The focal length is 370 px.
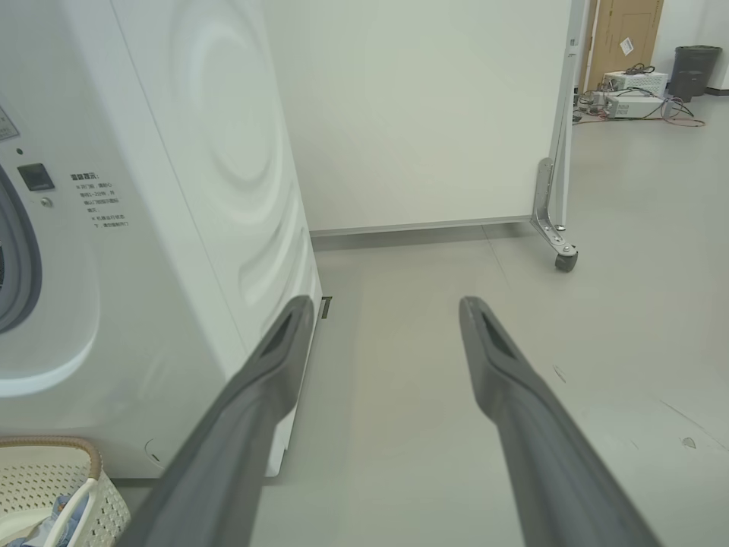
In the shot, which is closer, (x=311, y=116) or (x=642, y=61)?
(x=311, y=116)

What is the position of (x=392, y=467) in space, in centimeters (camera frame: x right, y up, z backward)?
(4.2, -30.0, -55.3)

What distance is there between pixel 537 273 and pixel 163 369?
87.4cm

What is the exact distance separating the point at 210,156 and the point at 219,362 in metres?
0.22

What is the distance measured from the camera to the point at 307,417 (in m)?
0.65

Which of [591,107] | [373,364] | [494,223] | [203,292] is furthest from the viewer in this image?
[591,107]

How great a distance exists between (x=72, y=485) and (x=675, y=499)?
2.766ft

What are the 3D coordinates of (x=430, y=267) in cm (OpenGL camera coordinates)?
(18.1, 1.5, -104.5)

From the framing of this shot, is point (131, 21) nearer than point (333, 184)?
Yes

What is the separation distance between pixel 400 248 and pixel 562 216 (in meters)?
0.48

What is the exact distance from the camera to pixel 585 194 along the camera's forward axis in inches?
53.10

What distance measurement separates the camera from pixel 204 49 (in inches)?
16.17

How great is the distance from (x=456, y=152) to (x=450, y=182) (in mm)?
80

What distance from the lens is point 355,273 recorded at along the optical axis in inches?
42.19

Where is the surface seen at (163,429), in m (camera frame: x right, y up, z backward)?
(-0.262, -0.202, -0.467)

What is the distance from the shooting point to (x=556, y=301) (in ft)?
2.77

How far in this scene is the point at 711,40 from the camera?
3.01m

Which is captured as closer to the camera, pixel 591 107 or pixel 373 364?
pixel 373 364

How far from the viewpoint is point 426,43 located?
865mm

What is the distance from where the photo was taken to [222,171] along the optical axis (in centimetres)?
43.6

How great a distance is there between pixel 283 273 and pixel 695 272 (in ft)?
3.17

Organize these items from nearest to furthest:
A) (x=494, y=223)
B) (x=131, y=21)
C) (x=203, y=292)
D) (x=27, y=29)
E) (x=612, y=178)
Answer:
(x=27, y=29) → (x=131, y=21) → (x=203, y=292) → (x=494, y=223) → (x=612, y=178)

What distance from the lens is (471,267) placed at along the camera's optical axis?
101.8cm
